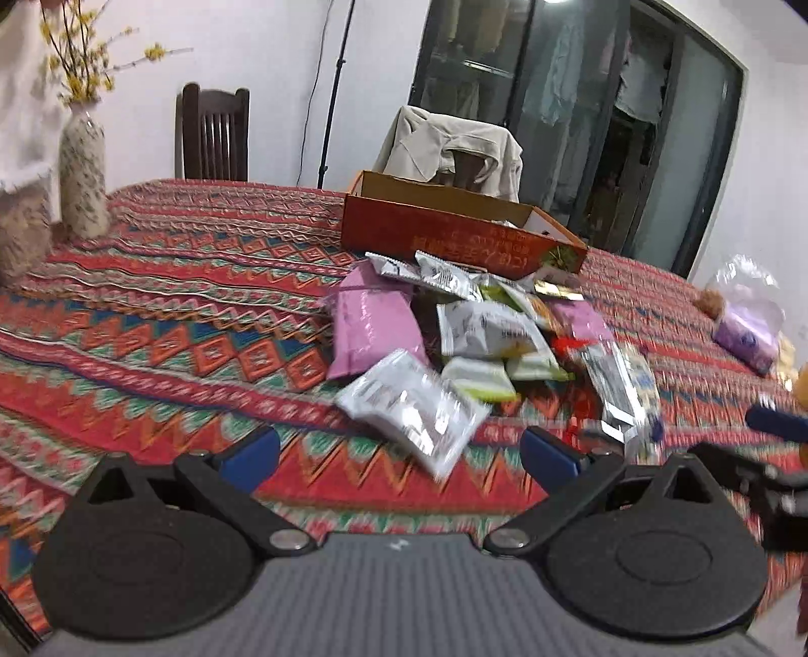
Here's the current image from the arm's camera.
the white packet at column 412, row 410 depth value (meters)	0.208
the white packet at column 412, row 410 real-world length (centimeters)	7.6
